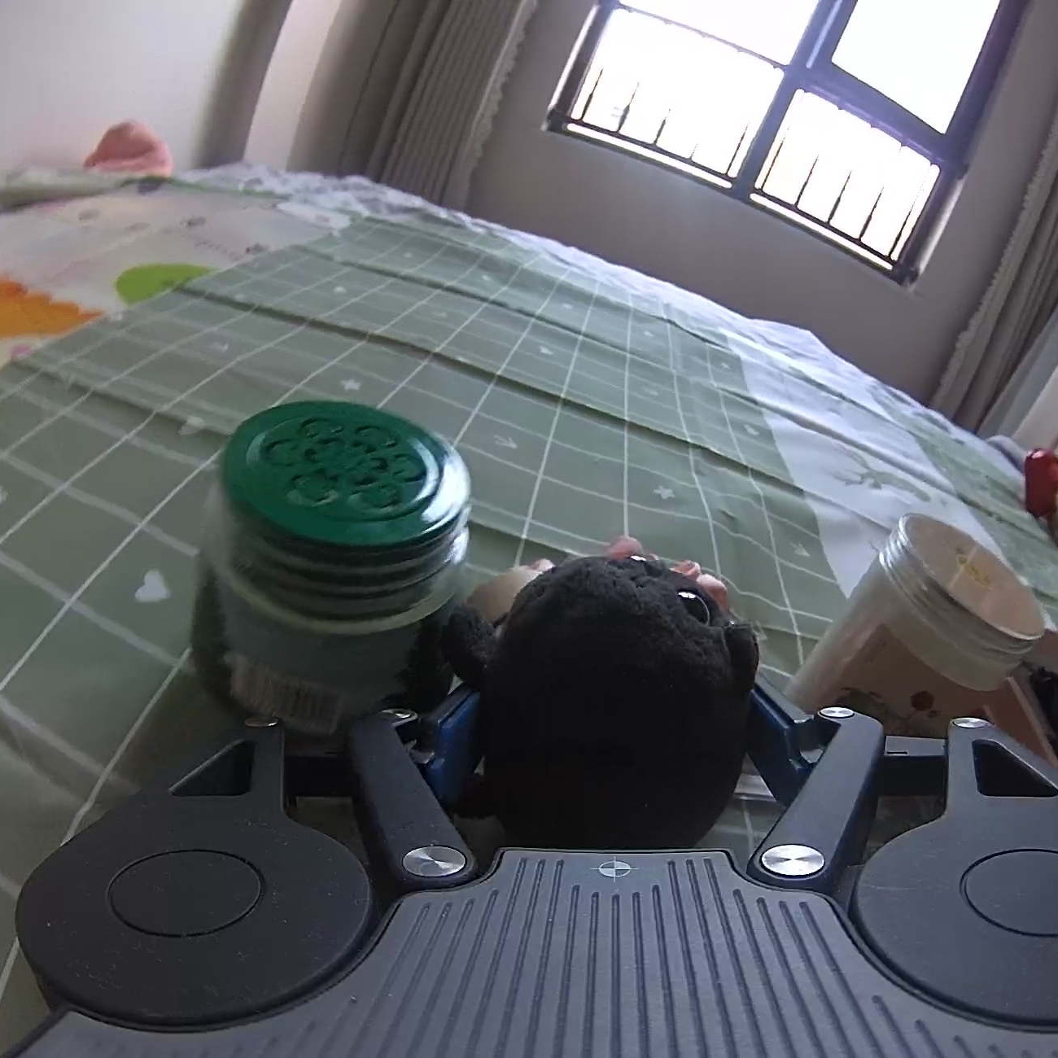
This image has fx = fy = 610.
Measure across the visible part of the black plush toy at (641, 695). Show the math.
Real span ~ 5.4 cm
Opposite edges: (481, 695), (750, 695)
Span in the image = 750 - 481 = 269 px
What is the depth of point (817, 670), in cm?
23.2
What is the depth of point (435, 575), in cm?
14.2
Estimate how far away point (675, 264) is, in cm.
189.0
